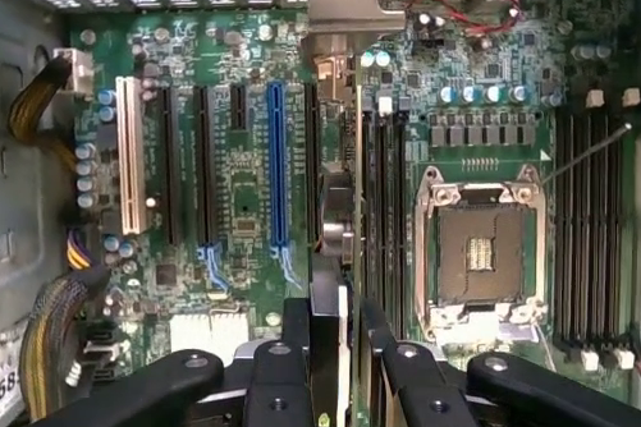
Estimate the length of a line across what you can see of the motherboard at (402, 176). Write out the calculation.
True span ≈ 31.6 cm
Edge pixels: (77, 170), (631, 181)
Span in the image = √((631 − 77)² + (181 − 170)²) = 554 px
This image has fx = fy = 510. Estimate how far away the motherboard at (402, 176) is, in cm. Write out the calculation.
Distance = focal length × true span / span in the image = 510 × 31.6 / 554 = 29.1 cm
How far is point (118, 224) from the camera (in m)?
0.285
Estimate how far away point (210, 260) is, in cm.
27.6
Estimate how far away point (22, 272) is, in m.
0.245
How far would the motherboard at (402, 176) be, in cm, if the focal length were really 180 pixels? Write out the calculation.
Distance = focal length × true span / span in the image = 180 × 31.6 / 554 = 10.3 cm
